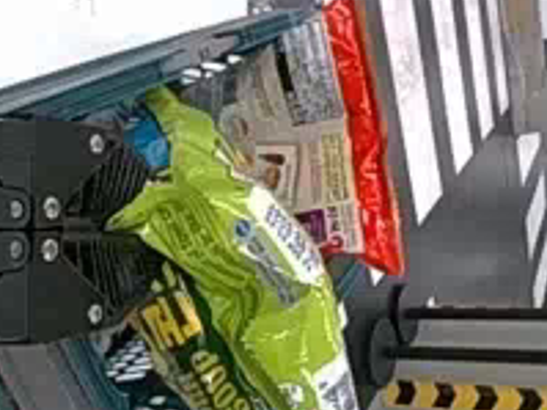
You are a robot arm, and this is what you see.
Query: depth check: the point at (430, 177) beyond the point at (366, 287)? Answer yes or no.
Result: Yes
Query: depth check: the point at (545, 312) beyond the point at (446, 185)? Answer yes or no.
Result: No
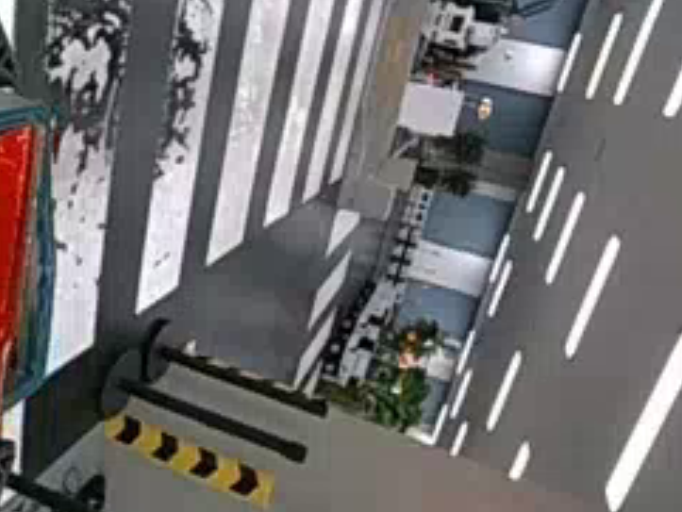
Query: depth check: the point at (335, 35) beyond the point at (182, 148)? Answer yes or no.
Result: Yes
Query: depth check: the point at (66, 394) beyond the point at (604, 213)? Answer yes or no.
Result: No
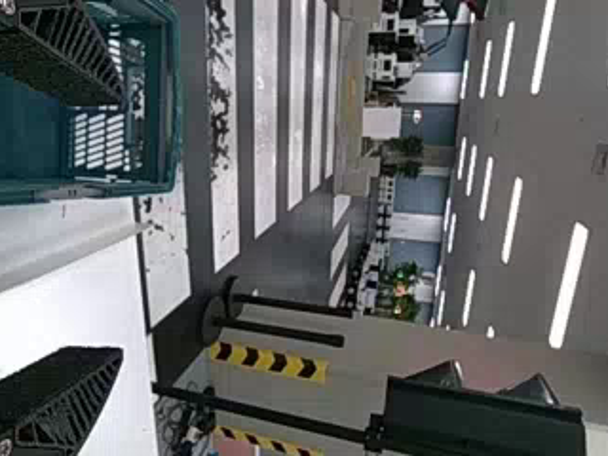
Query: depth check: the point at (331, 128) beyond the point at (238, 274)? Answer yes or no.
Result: Yes
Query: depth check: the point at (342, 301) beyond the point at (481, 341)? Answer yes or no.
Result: Yes
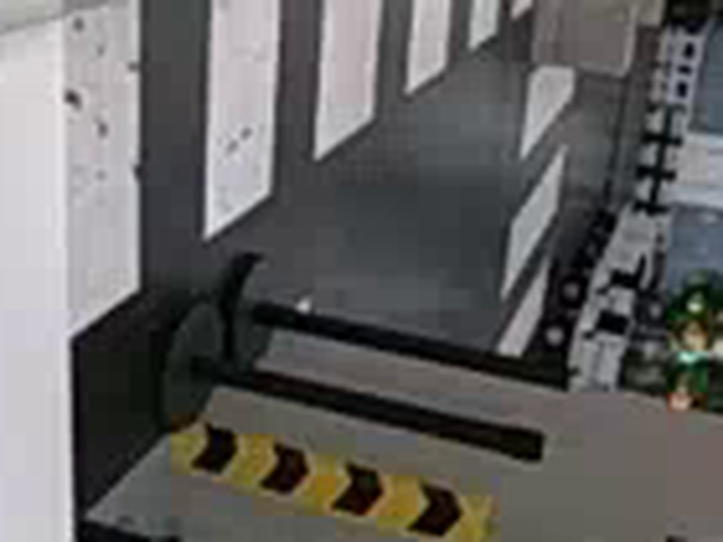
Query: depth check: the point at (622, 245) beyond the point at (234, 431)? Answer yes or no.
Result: Yes
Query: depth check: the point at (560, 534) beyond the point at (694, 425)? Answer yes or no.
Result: No
